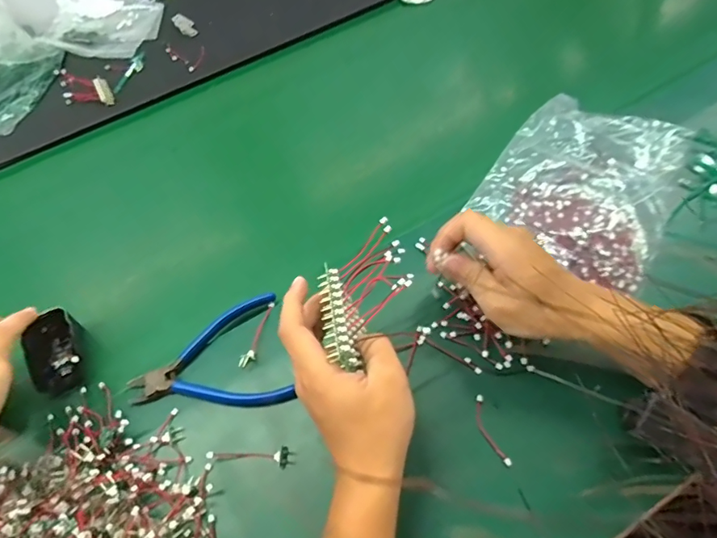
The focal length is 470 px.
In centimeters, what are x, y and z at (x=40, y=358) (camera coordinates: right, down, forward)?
(-28.6, 8.0, 42.4)

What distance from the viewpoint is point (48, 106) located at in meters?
0.662

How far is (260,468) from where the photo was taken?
1.215 feet

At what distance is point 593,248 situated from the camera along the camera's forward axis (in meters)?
0.425

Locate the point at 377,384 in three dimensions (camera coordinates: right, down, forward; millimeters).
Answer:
(12, 75, 306)

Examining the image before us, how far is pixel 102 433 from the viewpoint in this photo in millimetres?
374

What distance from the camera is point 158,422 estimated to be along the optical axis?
0.392m

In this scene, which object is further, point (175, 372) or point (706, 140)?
point (706, 140)

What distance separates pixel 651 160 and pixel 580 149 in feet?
0.236

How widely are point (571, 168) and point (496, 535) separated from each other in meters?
0.352

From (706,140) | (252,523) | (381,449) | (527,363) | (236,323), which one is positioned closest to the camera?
(381,449)

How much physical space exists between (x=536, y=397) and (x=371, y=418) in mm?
155

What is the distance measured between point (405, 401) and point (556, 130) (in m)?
0.357

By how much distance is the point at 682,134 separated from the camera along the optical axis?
49.8 centimetres

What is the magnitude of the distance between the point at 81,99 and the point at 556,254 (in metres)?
0.651

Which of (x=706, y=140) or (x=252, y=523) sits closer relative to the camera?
(x=252, y=523)

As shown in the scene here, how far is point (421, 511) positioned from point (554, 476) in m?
0.103

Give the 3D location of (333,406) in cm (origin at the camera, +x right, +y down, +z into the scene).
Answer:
(-1.6, 8.7, 29.9)

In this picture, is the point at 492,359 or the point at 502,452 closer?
the point at 502,452

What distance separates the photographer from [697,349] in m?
0.313

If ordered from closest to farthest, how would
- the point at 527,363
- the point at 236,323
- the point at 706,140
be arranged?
the point at 527,363, the point at 236,323, the point at 706,140

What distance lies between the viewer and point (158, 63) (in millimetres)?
695

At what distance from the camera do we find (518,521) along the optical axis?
0.345 metres
